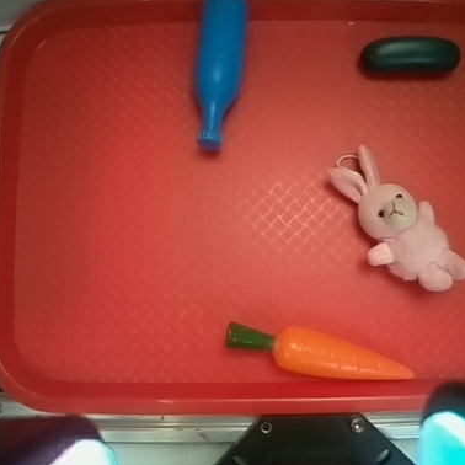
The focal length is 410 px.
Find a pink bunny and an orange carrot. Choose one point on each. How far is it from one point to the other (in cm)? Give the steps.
Pink bunny: pixel (400, 220), depth ≈ 27.2 cm
Orange carrot: pixel (322, 351), depth ≈ 27.0 cm
Gap across the image ≈ 10.2 cm
Depth gap = 27.2 - 27.0 = 0.2 cm
Straight-line distance = √(gap across the image² + depth gap²) = √(10.2² + 0.2²) = 10.2 cm
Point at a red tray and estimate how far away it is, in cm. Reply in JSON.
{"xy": [266, 226], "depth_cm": 29.5}
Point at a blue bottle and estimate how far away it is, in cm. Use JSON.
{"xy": [219, 60], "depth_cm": 27.8}
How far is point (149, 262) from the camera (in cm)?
29.4
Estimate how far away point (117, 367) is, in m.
0.288
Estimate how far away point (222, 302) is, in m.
0.291
